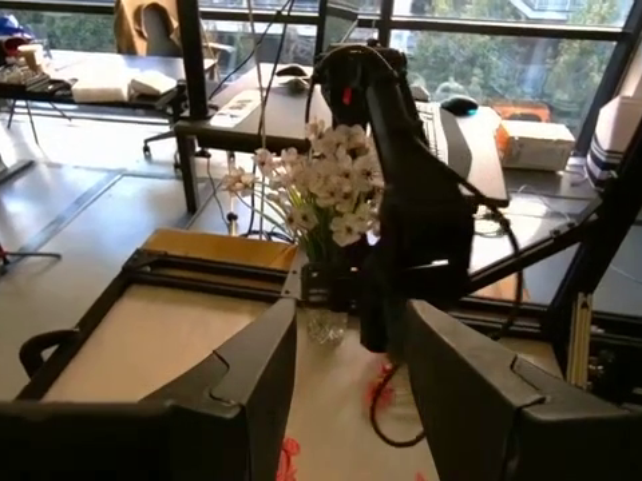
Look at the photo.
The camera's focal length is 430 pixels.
farther of the spot at pixel [423, 38] and the spot at pixel [82, 357]: spot at pixel [423, 38]
the spot at pixel [416, 385] depth value (metres): 0.098
deeper of the spot at pixel [86, 174] and the spot at pixel [499, 273]: spot at pixel [86, 174]
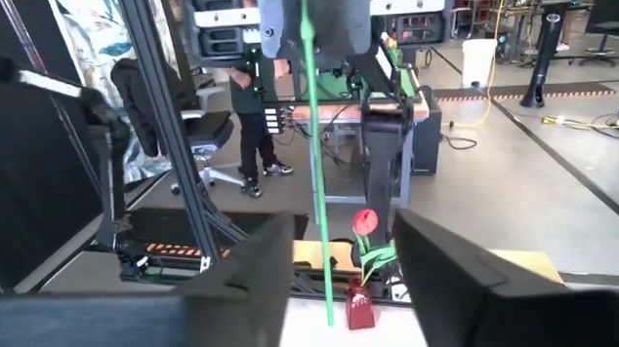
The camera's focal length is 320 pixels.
farther of the red bud at pixel [365, 222] and the person at pixel [253, 105]: person
the spot at pixel [92, 240] depth value (metres): 2.375
